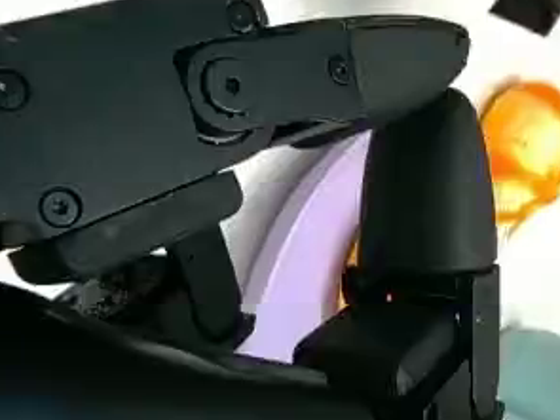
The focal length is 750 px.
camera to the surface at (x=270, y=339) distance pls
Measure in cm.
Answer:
approximately 32.8 centimeters
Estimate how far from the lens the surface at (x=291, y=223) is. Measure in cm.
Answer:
approximately 30.0 centimeters
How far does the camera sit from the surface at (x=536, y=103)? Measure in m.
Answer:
approximately 0.421 meters
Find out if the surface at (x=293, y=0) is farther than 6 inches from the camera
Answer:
yes
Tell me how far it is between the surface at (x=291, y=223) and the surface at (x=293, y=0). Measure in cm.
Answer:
approximately 8.6 centimeters
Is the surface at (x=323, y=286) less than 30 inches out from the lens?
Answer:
yes
